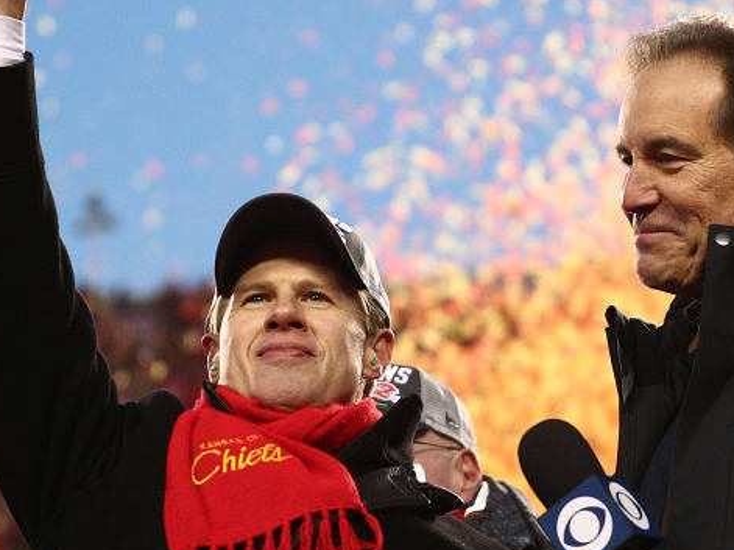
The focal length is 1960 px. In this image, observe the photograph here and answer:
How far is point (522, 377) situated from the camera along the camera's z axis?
21.0 metres

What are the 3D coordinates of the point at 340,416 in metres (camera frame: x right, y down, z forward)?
(-0.05, 0.24, 3.40)

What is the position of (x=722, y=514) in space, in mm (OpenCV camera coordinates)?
(532, 359, 2934)

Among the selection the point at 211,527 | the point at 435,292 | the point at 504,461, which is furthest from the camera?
the point at 435,292

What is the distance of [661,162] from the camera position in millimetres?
3442

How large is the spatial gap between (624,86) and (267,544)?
3.67ft

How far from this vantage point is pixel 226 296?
3667 millimetres

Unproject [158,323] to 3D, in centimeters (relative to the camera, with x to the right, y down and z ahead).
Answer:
(-256, 59, 2419)

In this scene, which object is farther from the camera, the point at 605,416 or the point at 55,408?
the point at 605,416

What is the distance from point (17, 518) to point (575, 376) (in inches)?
674

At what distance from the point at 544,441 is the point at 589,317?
18156 millimetres

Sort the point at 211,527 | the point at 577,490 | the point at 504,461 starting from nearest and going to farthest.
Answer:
the point at 577,490
the point at 211,527
the point at 504,461

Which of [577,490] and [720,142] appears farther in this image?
[720,142]

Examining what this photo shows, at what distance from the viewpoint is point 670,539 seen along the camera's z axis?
298 centimetres

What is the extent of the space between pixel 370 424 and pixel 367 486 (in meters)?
0.21

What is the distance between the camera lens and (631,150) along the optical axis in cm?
349

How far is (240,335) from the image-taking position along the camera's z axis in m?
3.56

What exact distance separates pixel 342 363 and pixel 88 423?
1.55 ft

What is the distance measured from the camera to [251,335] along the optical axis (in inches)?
140

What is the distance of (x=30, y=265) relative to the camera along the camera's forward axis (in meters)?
3.23

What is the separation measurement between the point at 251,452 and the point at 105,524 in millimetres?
273

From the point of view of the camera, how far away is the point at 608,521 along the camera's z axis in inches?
105
